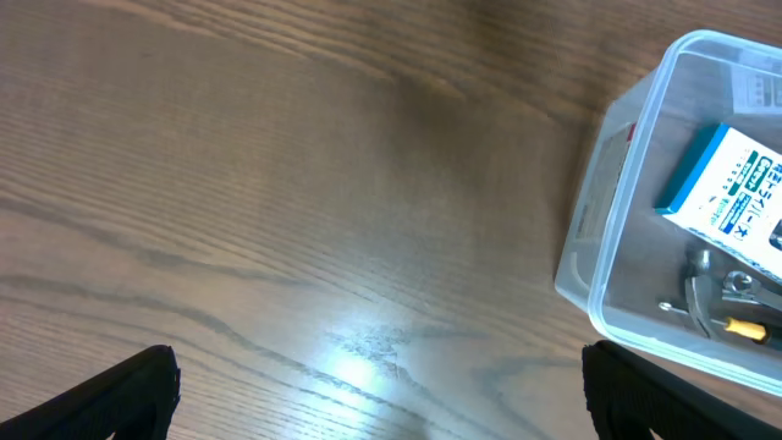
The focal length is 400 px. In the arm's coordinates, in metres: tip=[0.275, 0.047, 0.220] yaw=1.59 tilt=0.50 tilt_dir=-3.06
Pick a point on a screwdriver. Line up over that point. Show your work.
Screwdriver: at (748, 330)
Going straight down, the gripper lands at: (401, 274)
Offset right in the image ≈ 0.268 m
Offset up in the image ≈ -0.039 m
Image right, in the arm's axes = (cos(yaw), sin(yaw)) = (cos(1.59), sin(1.59)) = (-0.019, 1.000)
Image up, in the arm's axes = (-sin(yaw), cos(yaw)) = (-1.000, -0.019)
Move = offset right · image right + offset up · image up = 0.268 · (-0.019, 1.000) + (-0.039) · (-1.000, -0.019) = (0.034, 0.269) m
New position = tip + move = (0.275, 0.047) + (0.034, 0.269) = (0.309, 0.316) m
Distance to move = √(0.034² + 0.269²) = 0.271 m
Lined up already (within 0.02 m)? 0.271 ≥ 0.02, so no
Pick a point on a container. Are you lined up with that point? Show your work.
Container: at (712, 84)
Going straight down, the gripper lands at: (401, 274)
Offset right in the image ≈ 0.217 m
Offset up in the image ≈ 0.139 m
Image right, in the arm's axes = (cos(yaw), sin(yaw)) = (cos(1.59), sin(1.59)) = (-0.019, 1.000)
Image up, in the arm's axes = (-sin(yaw), cos(yaw)) = (-1.000, -0.019)
Move = offset right · image right + offset up · image up = 0.217 · (-0.019, 1.000) + 0.139 · (-1.000, -0.019) = (-0.143, 0.214) m
New position = tip + move = (0.275, 0.047) + (-0.143, 0.214) = (0.132, 0.261) m
Distance to move = √((-0.143)² + 0.214²) = 0.257 m
Lined up (within 0.02 m)? 0.257 ≥ 0.02, so no
